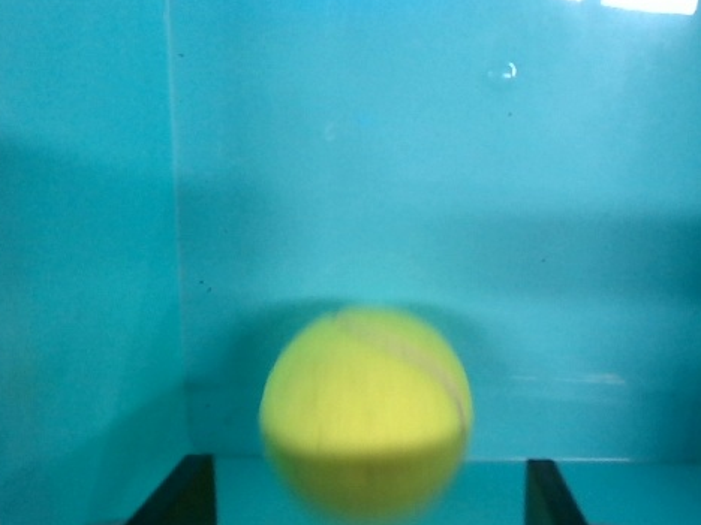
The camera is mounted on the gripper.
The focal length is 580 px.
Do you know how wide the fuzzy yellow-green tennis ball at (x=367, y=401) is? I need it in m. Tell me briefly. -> Somewhere near 0.072 m.
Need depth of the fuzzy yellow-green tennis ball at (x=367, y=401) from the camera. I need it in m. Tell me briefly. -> Close to 0.188 m.
